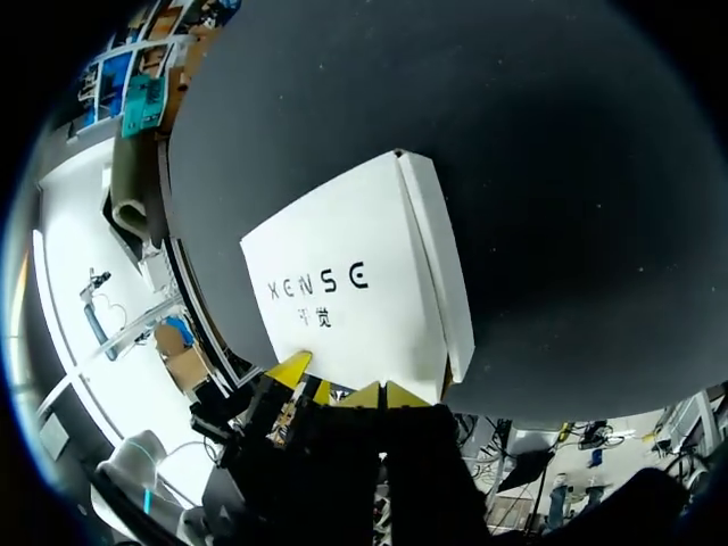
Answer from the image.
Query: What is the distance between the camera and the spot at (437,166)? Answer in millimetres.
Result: 133 millimetres
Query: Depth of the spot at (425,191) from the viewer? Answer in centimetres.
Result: 12 centimetres
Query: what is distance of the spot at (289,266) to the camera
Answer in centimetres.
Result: 18 centimetres
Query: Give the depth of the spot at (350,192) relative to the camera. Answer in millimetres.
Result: 128 millimetres
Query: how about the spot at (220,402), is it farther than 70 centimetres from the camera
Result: yes
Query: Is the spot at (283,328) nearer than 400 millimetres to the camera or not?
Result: yes
